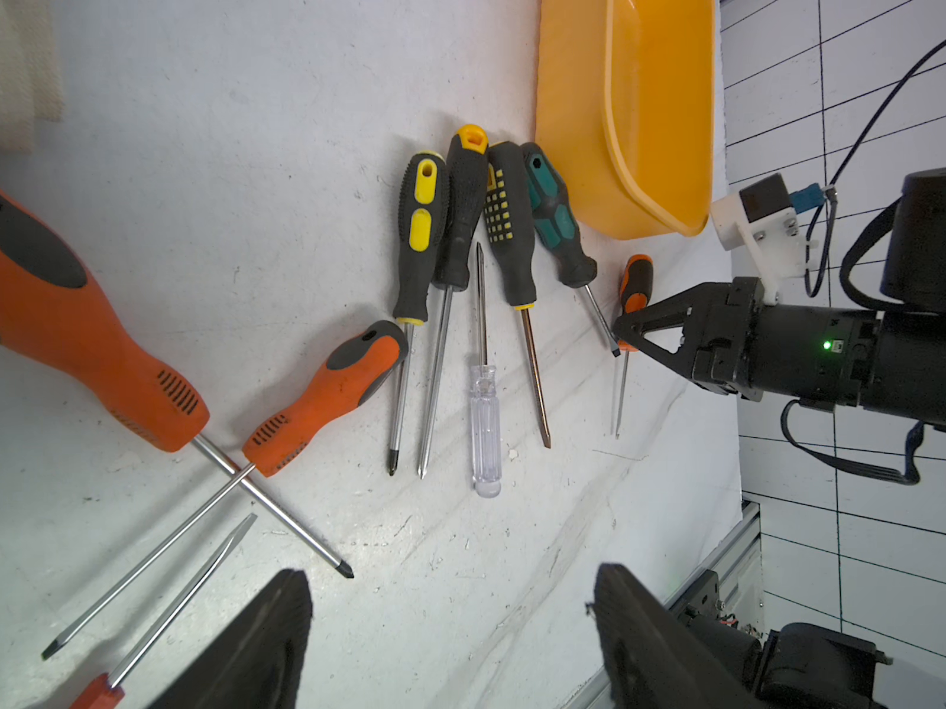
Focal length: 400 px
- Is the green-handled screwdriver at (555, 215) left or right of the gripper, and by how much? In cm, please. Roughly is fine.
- Just about 8cm right.
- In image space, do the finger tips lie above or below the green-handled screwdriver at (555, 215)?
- In the picture, the finger tips are below the green-handled screwdriver at (555, 215).
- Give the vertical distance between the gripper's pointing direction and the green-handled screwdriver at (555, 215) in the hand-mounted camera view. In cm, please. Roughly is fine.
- Go 5cm up.
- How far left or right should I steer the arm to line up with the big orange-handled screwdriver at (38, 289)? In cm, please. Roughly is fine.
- About 11cm left.
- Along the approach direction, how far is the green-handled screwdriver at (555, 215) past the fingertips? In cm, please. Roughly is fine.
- Something like 21cm.
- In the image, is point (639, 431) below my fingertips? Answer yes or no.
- No.
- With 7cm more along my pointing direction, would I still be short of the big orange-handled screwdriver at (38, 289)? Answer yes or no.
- no
